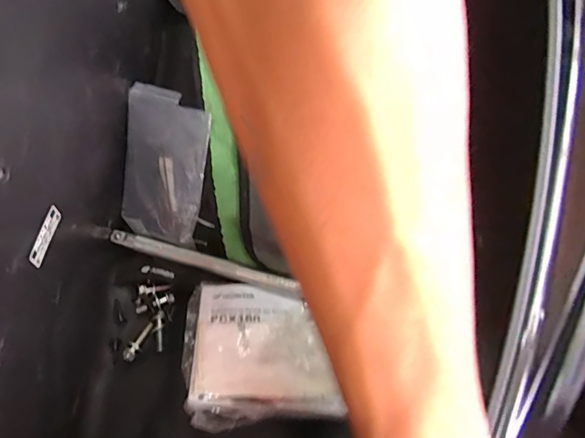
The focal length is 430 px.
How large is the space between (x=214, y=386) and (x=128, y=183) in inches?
8.01

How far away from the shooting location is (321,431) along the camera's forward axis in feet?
1.106

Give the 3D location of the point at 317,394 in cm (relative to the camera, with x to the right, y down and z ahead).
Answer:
(1.8, 13.1, 32.6)

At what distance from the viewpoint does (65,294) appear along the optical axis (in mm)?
398

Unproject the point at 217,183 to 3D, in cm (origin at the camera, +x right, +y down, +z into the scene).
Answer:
(-6.4, -3.1, 36.3)

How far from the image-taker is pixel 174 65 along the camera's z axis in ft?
1.250

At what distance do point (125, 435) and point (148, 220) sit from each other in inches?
7.53

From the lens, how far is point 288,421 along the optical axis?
34.5cm

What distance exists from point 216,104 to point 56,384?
0.289 m

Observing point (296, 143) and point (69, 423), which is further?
point (69, 423)

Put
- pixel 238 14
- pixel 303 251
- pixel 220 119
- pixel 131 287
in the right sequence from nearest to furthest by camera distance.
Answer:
pixel 238 14
pixel 303 251
pixel 220 119
pixel 131 287

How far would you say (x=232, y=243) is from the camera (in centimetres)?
38.3

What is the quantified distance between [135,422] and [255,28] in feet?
1.214

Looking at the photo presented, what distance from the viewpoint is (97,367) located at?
38.6cm

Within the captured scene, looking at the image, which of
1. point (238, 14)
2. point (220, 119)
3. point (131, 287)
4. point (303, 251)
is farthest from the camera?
point (131, 287)

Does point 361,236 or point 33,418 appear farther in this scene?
point 33,418

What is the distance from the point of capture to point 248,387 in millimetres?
318

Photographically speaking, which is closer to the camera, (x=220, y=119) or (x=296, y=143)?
(x=296, y=143)

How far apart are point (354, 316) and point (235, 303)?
25.3 centimetres

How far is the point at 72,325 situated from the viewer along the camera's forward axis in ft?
1.290

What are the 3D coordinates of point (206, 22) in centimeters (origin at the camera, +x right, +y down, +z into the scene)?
(-2.4, -5.6, 12.1)

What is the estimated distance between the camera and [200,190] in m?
0.378
